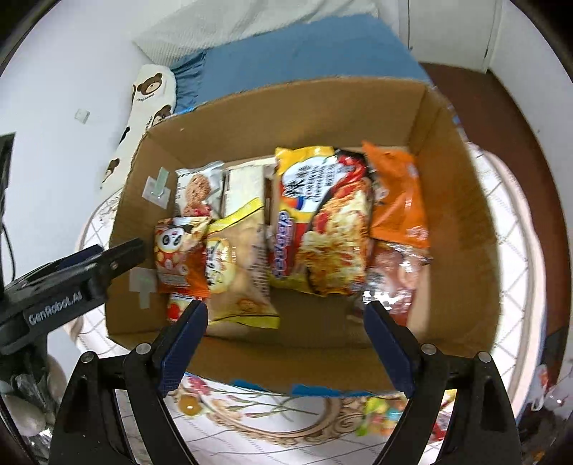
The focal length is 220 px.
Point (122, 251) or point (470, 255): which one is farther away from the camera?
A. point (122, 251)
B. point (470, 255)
B.
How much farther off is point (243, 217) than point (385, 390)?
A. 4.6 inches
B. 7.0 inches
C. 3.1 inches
A.
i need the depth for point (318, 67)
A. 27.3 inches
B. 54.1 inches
A.
